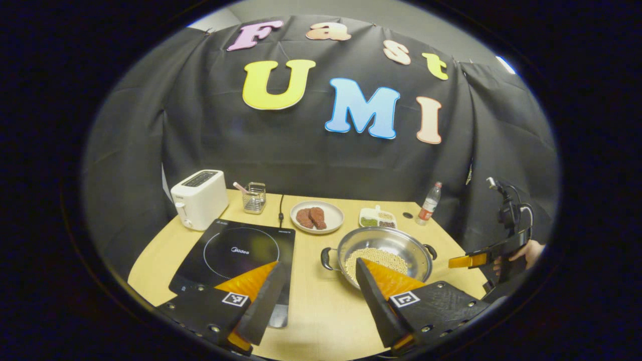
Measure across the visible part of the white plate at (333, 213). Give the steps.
Physical size: about 21.0 cm
Edges: (291, 217), (343, 217)
Size in the image = 343 - 291 = 52 px
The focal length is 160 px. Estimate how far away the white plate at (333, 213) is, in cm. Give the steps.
Distance from the camera = focal length * physical size / size in the image = 160 * 21.0 / 52 = 64.6 cm
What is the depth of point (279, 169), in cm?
75.9
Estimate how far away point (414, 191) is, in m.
0.858
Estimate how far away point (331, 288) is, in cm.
32.5
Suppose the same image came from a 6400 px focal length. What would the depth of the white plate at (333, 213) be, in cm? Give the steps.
Distance from the camera = focal length * physical size / size in the image = 6400 * 21.0 / 52 = 2584.6 cm
